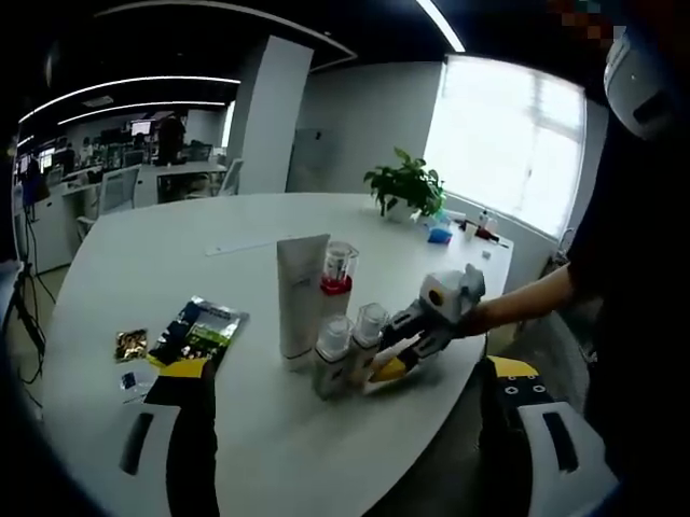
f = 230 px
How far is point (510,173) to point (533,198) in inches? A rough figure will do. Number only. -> 14
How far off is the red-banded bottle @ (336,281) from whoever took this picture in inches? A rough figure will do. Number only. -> 10
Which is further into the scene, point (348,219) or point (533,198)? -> point (533,198)
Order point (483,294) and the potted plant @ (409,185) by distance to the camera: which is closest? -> point (483,294)
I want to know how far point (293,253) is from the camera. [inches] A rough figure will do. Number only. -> 8
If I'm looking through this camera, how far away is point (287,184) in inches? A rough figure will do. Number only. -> 156
